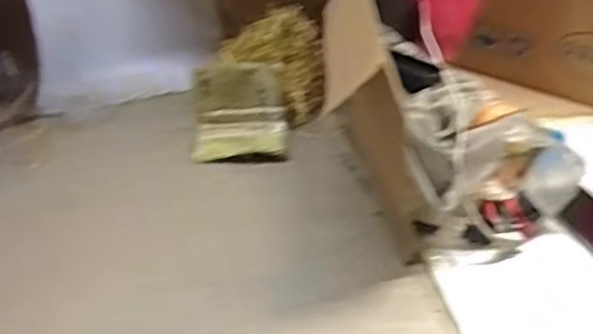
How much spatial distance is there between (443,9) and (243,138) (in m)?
0.368

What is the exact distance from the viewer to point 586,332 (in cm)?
60.5

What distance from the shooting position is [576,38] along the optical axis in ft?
3.281

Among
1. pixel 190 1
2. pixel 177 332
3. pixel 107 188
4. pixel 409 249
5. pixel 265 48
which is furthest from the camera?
pixel 190 1

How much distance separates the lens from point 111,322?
636mm

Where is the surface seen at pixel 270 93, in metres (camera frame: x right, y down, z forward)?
(-0.042, -0.116, 0.936)

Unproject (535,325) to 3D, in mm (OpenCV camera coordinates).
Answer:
(246, 164, 613)

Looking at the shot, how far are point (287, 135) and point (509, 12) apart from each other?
1.456 feet

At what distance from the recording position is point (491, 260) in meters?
0.706

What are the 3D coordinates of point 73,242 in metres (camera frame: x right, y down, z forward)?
(-0.291, 0.098, 0.776)

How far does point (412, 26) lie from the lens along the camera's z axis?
0.960 metres

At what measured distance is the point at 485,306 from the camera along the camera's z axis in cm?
63.1

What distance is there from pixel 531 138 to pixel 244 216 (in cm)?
37.0

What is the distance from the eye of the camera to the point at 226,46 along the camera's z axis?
0.960 metres

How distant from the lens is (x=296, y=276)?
2.216ft

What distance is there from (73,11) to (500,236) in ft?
2.906

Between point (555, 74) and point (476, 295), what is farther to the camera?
point (555, 74)

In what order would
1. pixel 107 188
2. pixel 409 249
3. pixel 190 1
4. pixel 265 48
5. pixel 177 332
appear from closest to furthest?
pixel 177 332 → pixel 409 249 → pixel 107 188 → pixel 265 48 → pixel 190 1

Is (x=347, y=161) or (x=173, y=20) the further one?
(x=173, y=20)

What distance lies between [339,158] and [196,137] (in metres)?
0.227

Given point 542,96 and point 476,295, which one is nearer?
point 476,295

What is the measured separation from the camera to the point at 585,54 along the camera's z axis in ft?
3.313

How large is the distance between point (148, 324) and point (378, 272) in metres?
0.259
